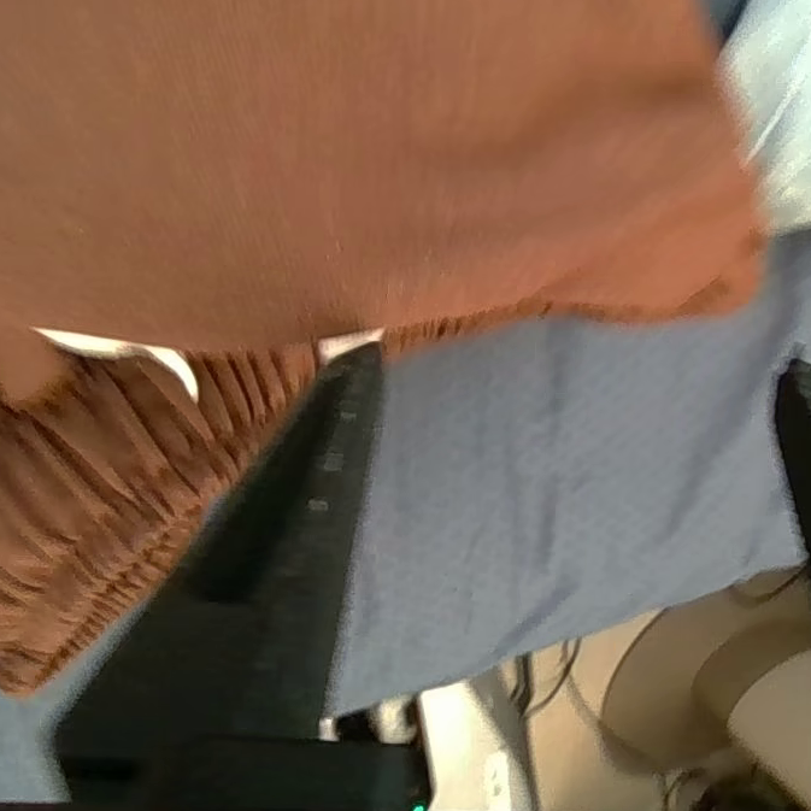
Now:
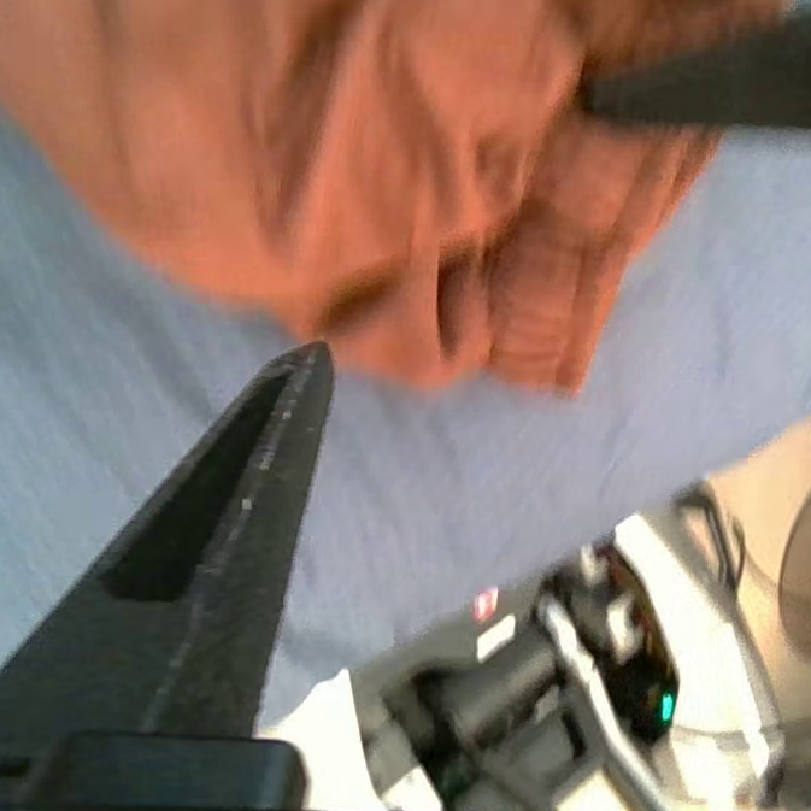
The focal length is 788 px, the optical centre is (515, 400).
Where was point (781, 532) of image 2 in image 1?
[618, 643]
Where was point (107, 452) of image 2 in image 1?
out of view
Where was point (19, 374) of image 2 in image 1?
out of view
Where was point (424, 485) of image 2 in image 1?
out of view
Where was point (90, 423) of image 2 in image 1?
out of view
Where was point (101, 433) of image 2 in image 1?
out of view
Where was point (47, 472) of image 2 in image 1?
out of view
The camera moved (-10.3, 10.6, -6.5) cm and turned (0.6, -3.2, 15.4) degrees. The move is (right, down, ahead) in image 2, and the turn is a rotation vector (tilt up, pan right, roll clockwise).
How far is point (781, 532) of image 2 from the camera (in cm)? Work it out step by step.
Same point in image 1: (618, 643)
Lens distortion: small
Without the rotation = (618, 643) rotated by (-0.6, 3.2, -15.4) degrees = (726, 612)
Disparity in y = 612 - 532 = 80 px
Pixels from centre = 612 - 400 = 212 px
Depth = (focal length * move down - pixels from centre * move ahead) / disparity = (788 * 10.6 - 212 * (-6.5)) / 80 = (8352.8 - (-1378)) / 80 = 9730.8 / 80 = 121.6 cm
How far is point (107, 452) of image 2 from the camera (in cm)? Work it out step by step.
Same point in image 1: out of view, so can't triangulate
Estimated depth ~ 21.3 cm
